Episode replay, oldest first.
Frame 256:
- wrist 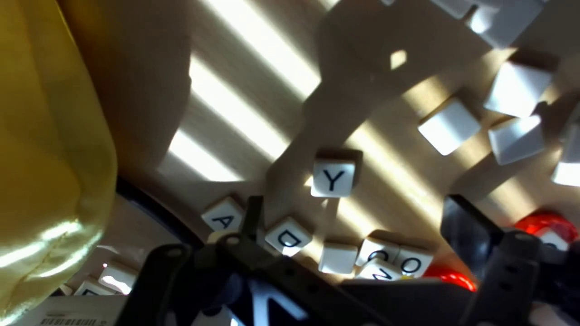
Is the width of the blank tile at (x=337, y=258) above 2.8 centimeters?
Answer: nope
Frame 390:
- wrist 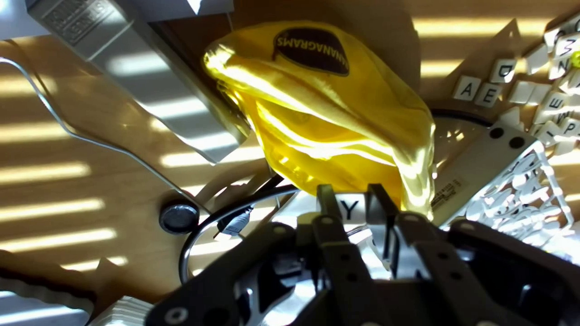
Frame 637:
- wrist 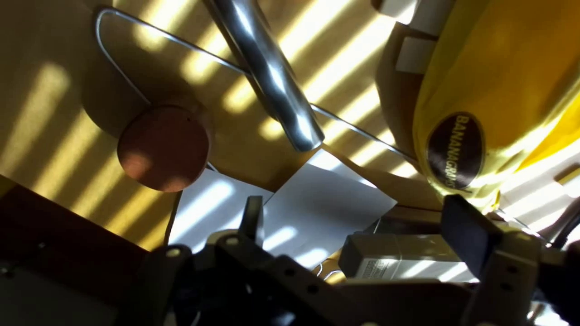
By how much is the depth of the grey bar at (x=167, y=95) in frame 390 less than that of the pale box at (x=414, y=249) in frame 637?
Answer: 5.0 centimeters
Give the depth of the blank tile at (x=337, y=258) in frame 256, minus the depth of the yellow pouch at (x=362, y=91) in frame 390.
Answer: -2.9 centimeters
